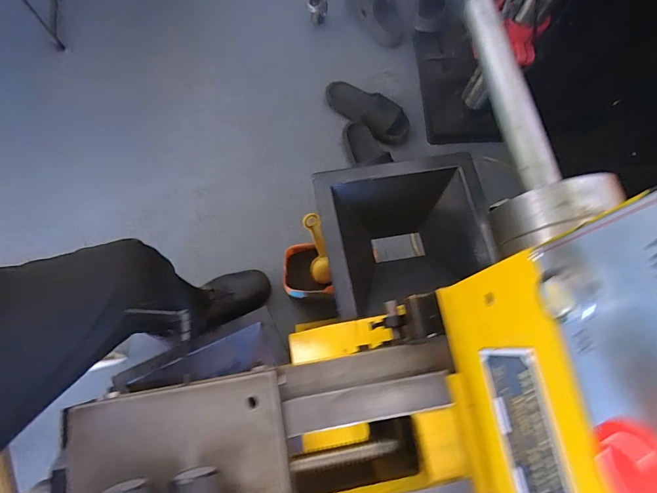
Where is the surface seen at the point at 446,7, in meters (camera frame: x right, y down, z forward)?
(0.341, -0.692, 1.074)

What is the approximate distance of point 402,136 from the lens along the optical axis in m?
1.072

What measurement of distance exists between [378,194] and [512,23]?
19.77 inches

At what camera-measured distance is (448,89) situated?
41.16 inches

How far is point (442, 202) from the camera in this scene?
2.308 feet

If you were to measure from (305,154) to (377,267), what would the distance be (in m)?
0.512

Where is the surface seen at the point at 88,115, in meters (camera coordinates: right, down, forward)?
(-0.787, -0.430, 1.218)

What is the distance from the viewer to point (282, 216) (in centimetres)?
102.9

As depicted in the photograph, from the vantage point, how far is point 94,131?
1230 mm

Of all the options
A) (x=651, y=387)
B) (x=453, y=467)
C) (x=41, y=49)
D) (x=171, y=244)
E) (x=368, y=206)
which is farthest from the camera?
(x=41, y=49)

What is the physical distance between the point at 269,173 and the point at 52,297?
2.352ft

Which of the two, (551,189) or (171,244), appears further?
(171,244)

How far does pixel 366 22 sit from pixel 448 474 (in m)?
1.228

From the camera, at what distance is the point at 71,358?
419 millimetres

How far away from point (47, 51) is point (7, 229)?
22.67 inches

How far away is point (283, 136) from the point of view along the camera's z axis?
1105mm

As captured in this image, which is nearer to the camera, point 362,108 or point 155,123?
point 362,108

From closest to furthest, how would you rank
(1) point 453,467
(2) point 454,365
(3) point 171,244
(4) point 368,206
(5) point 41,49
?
(1) point 453,467 < (2) point 454,365 < (4) point 368,206 < (3) point 171,244 < (5) point 41,49

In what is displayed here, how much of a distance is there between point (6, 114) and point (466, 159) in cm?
141.2

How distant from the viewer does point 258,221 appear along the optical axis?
102.1 cm

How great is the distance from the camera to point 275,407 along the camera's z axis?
0.910 ft

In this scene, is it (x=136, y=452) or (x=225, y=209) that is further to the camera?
(x=225, y=209)

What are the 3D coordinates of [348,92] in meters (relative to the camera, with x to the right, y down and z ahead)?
(0.058, -0.444, 1.070)
